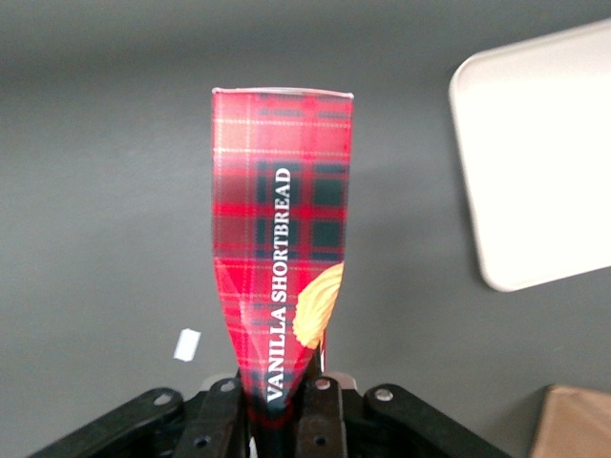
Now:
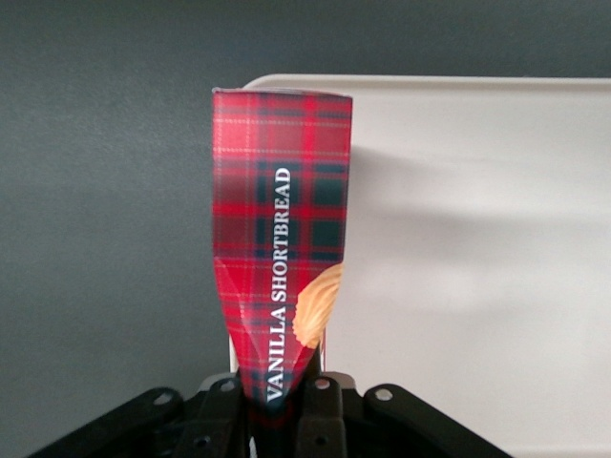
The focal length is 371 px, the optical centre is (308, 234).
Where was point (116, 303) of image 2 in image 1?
[400, 211]
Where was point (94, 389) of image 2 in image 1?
[393, 269]
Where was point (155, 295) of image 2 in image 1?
[421, 200]
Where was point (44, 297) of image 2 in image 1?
[358, 217]
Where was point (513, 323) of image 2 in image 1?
out of view
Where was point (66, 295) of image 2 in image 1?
[370, 213]
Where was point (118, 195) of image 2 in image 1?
[392, 145]
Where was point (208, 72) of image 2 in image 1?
[431, 61]
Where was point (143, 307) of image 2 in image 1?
[415, 209]
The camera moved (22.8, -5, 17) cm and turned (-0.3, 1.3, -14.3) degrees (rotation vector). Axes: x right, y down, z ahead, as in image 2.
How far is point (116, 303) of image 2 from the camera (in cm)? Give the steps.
Same point in image 1: (400, 211)
Lens distortion: small
Corrected for the turn = (400, 211) rotated by (0.3, -1.3, 14.3) degrees = (394, 231)
Shift in x = 394 - 116 = 278 px
Pixels from centre = 394 - 308 = 86 px
Depth = (focal length * move right - pixels from centre * move ahead) / shift = (371 * 22.8 - 86 * 17) / 278 = (8458.8 - 1462) / 278 = 6996.8 / 278 = 25.2 cm
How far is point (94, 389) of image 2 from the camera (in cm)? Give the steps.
Same point in image 1: (393, 269)
Lens distortion: small
Corrected for the turn = (393, 269) rotated by (0.3, -1.3, 14.3) degrees = (373, 286)
Shift in x = 373 - 94 = 279 px
Pixels from centre = 373 - 308 = 65 px
Depth = (focal length * move right - pixels from centre * move ahead) / shift = (371 * 22.8 - 65 * 17) / 279 = (8458.8 - 1105) / 279 = 7353.8 / 279 = 26.4 cm
